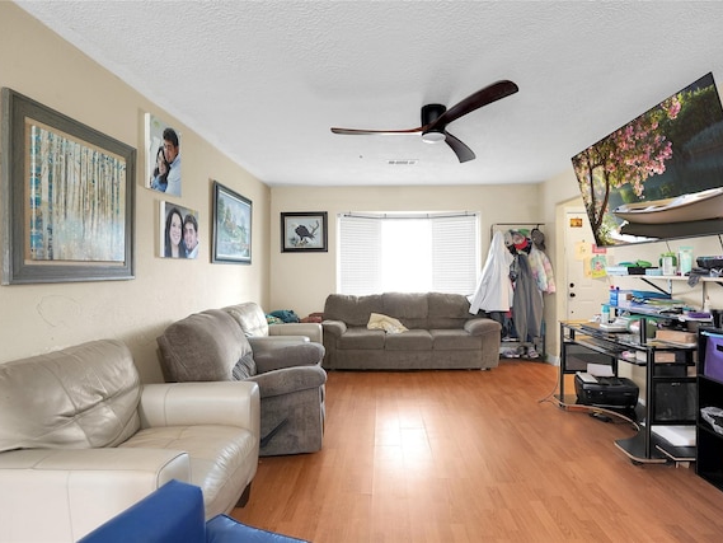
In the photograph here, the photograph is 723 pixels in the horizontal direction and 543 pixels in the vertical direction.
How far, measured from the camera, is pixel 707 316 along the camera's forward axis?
2.35 meters

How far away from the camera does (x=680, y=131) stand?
7.32ft

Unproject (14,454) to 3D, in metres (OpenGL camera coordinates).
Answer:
(-1.18, -0.62, -1.33)

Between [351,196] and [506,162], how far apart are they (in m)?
2.23

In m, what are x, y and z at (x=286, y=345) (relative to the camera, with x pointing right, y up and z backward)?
(-0.66, -0.65, -3.41)

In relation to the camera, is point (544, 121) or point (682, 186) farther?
point (544, 121)

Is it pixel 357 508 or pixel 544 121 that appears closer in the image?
pixel 357 508

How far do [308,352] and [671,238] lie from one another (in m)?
2.81

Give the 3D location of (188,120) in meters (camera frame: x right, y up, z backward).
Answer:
(-1.37, 1.20, -3.07)

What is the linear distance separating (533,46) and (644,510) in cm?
250

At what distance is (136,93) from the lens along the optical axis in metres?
2.54

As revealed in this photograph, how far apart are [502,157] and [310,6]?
9.58 feet

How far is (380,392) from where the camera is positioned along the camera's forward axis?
3.97 m

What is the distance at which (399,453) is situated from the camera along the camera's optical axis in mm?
2603

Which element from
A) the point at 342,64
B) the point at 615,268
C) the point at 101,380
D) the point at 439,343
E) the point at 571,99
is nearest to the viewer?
the point at 101,380

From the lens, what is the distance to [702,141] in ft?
6.96

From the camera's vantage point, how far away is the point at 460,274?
5.62 metres

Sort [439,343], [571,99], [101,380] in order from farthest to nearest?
[439,343] → [571,99] → [101,380]

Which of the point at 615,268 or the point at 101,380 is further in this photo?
the point at 615,268

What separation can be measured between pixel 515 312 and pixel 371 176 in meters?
2.63

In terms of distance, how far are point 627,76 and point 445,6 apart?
1415 mm

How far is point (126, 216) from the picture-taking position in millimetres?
2393

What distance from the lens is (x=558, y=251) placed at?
4960 millimetres
